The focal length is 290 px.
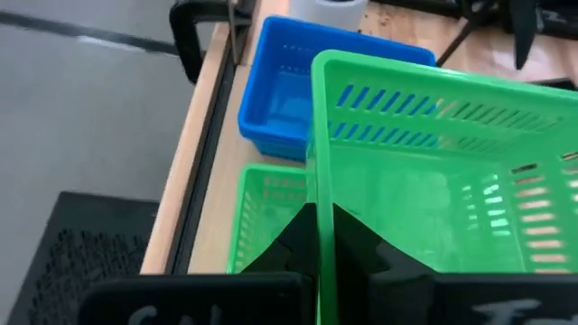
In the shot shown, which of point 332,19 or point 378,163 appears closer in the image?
point 378,163

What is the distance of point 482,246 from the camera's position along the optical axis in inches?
6.36

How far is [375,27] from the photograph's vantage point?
42.6 cm

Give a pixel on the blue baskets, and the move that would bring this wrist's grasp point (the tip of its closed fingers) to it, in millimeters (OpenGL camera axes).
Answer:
(288,102), offset (-13, 81, -178)

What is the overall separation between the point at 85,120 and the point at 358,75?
1.353 m

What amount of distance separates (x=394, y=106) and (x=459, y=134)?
47 millimetres

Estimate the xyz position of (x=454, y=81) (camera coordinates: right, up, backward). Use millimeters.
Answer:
(72, 37, -127)

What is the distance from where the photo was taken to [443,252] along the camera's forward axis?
157 millimetres

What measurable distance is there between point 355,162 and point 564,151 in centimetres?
10.8

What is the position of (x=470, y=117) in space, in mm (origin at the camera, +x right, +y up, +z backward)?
(91, 24, -148)

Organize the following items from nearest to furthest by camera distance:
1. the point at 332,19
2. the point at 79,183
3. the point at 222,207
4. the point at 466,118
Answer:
the point at 466,118 < the point at 222,207 < the point at 332,19 < the point at 79,183

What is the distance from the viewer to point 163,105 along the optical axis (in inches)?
48.24

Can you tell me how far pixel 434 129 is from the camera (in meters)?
0.155

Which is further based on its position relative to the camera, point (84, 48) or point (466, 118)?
point (84, 48)

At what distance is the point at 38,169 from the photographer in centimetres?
106.9

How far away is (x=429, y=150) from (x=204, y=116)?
0.240 m

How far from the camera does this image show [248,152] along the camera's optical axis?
28.8 centimetres

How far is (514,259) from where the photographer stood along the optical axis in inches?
6.39
